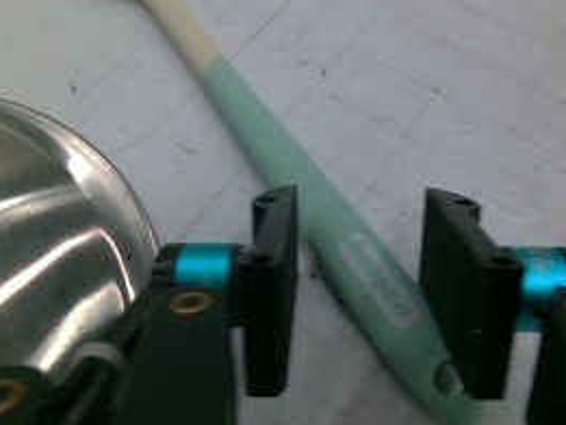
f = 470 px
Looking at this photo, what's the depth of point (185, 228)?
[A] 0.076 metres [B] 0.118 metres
[B]

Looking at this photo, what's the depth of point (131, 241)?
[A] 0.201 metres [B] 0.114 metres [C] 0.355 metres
[B]

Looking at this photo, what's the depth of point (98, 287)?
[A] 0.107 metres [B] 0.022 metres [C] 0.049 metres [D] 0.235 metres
[A]

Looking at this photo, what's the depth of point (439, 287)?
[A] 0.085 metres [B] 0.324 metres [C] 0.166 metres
[A]

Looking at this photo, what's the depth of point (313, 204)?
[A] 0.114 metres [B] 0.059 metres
[A]

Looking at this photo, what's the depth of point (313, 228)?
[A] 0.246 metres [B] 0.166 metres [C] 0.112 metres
[C]

